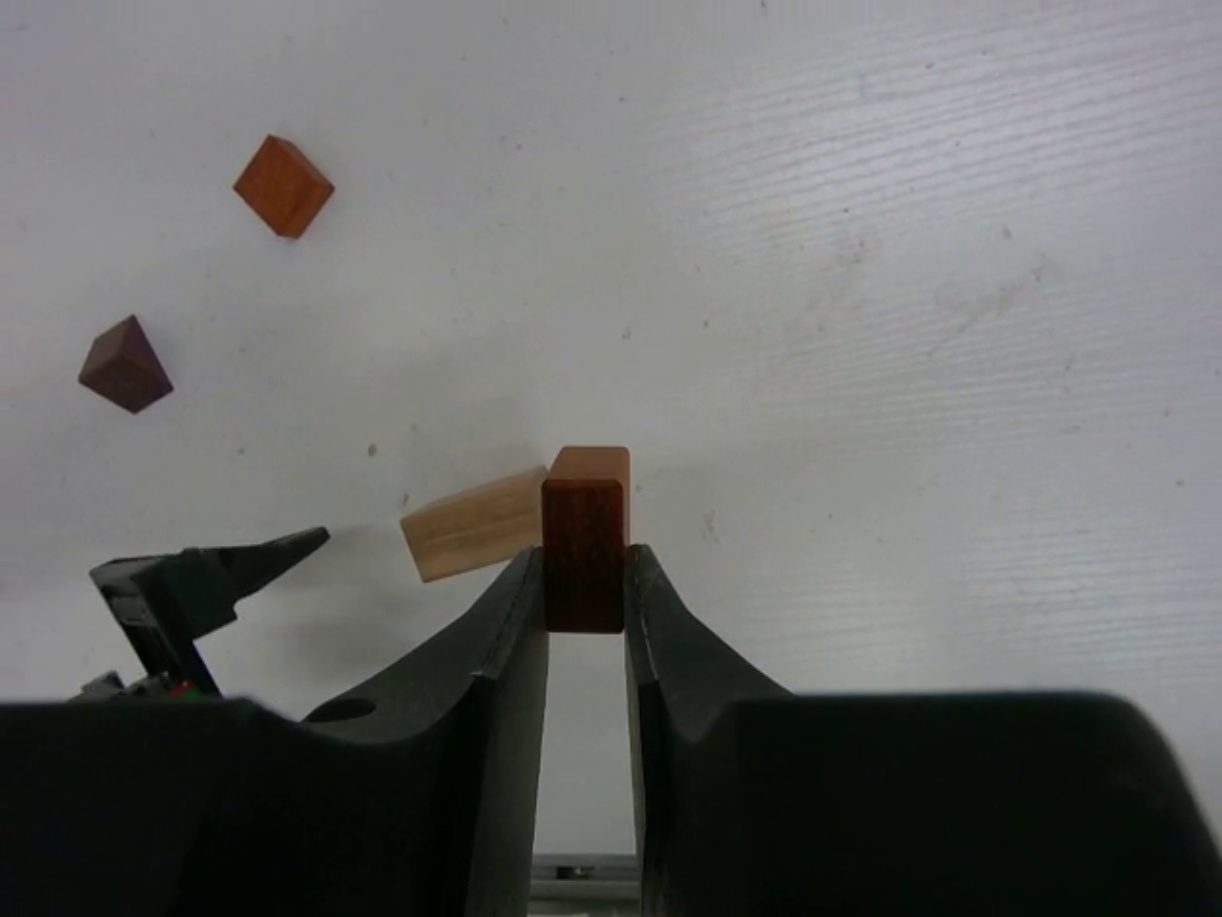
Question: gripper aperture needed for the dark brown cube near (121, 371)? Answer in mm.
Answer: 32 mm

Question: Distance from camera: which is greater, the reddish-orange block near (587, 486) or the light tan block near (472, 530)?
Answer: the light tan block

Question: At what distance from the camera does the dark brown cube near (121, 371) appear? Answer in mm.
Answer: 348 mm

